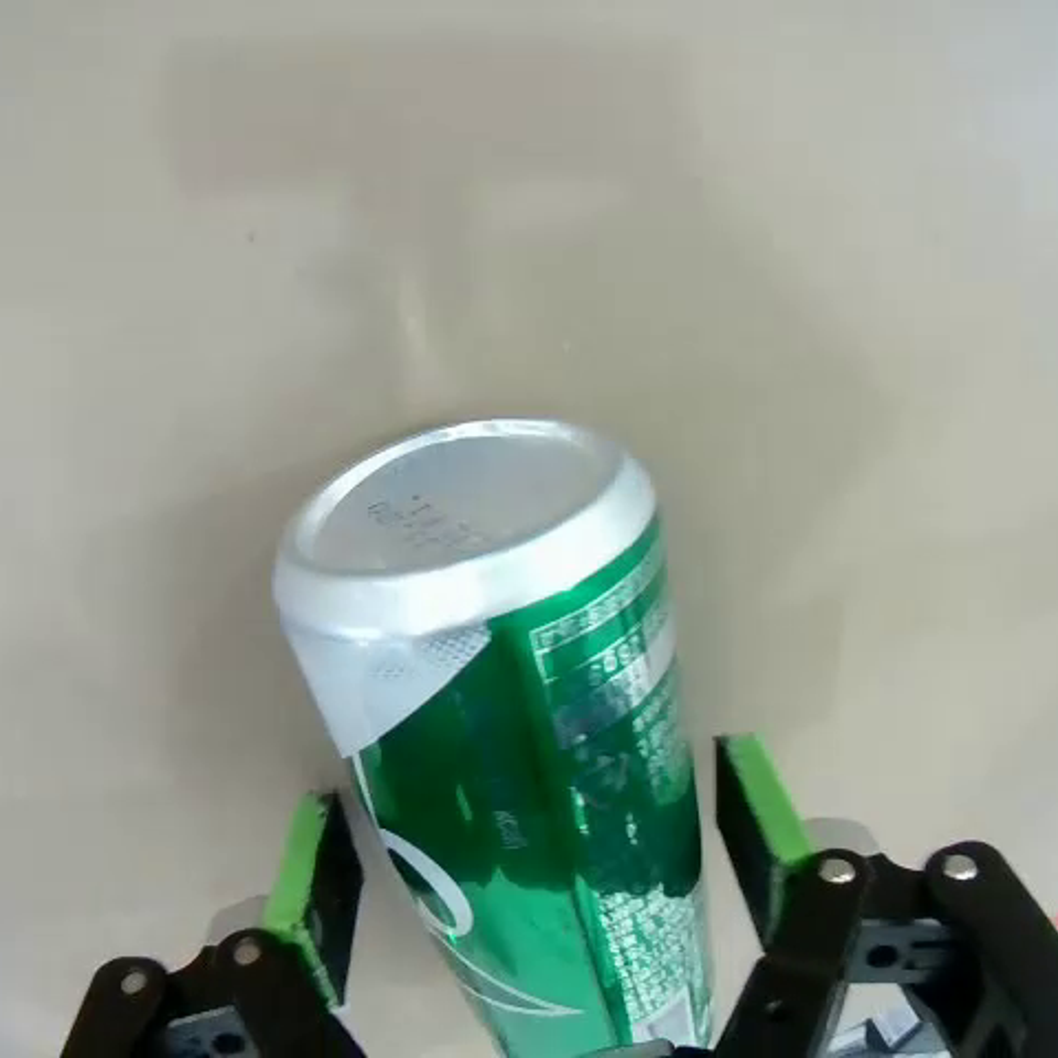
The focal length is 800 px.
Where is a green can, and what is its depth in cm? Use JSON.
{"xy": [523, 772], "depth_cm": 10.1}
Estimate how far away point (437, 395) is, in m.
0.111
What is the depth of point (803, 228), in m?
0.110
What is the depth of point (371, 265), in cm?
10.1
